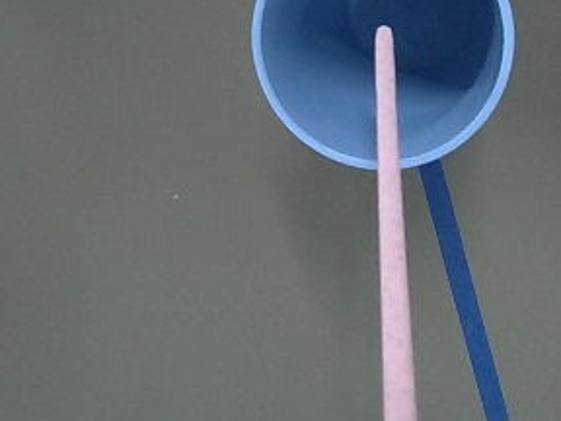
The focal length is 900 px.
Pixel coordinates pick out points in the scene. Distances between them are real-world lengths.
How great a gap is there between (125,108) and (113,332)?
0.112 metres

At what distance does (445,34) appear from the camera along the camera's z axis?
1.186ft

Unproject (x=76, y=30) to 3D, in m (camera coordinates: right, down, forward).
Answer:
(-0.090, -0.080, 0.402)

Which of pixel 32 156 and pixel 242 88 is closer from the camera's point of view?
pixel 242 88

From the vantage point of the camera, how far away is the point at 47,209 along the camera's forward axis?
43.3cm

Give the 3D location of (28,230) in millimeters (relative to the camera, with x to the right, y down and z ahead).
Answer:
(-120, 9, 439)

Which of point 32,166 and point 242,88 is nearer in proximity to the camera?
point 242,88

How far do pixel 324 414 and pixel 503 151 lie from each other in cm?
15.3

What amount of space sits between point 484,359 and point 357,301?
0.205 ft

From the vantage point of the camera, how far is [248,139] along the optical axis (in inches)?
15.68

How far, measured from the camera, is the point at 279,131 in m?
0.394

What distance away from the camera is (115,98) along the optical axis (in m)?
0.407

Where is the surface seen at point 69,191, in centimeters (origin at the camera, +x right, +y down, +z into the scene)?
(-9.8, -0.9, 42.8)

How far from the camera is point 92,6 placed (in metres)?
0.396

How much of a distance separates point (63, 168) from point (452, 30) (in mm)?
190

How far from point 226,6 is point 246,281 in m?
0.126

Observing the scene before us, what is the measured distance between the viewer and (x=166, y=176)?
0.413 m

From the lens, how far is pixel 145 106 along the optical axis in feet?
1.329

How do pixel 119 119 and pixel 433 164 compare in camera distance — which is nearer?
pixel 433 164

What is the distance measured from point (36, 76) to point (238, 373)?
16.7 cm

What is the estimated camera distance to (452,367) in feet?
1.343
